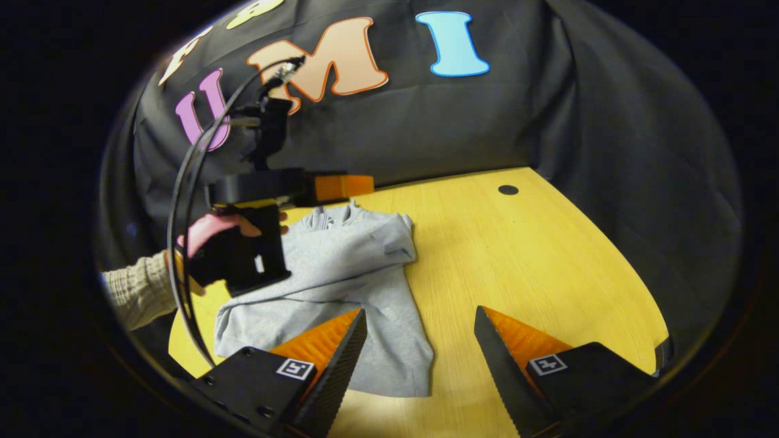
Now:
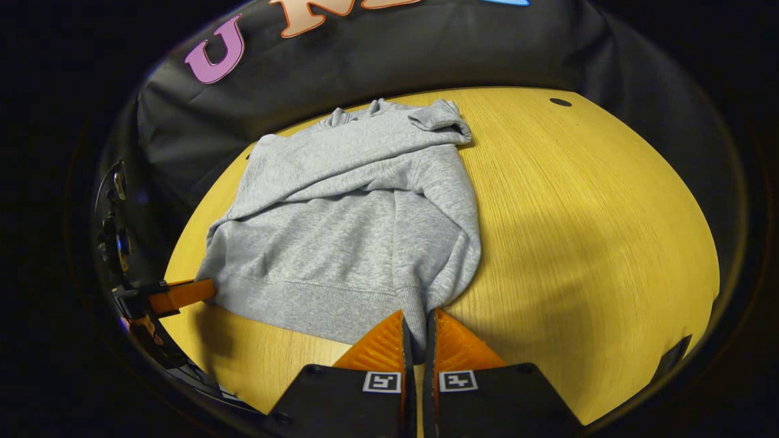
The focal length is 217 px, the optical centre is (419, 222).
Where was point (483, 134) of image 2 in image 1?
[427, 246]
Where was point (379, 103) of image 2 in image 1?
[350, 209]
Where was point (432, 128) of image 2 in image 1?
[385, 251]
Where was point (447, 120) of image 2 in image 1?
[397, 243]
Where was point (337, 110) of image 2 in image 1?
[316, 209]
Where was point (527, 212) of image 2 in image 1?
[446, 317]
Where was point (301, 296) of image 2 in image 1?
hidden
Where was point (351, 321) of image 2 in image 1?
hidden
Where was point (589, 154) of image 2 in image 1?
[515, 255]
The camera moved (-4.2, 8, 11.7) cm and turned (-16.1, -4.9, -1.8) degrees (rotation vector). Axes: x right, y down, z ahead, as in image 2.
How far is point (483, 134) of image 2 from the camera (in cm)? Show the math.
Match in image 1: (427, 246)
Lens distortion: too large to triangulate
Depth: about 27.5 cm
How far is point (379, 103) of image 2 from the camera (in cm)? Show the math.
Match in image 1: (350, 209)
Lens distortion: too large to triangulate
Depth: about 36.7 cm
